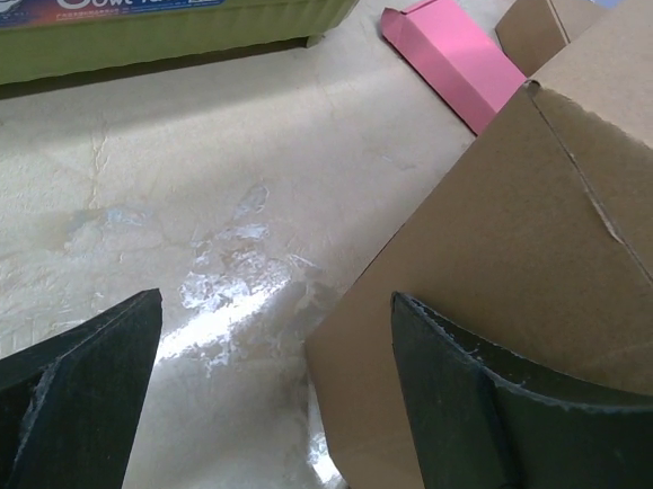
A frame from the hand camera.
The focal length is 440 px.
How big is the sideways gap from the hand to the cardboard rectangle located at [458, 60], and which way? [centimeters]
Maybe 14.8 centimeters to the right.
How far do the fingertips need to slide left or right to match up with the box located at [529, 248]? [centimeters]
Probably 6.2 centimeters to the right.
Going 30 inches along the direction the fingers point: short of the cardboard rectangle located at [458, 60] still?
nope
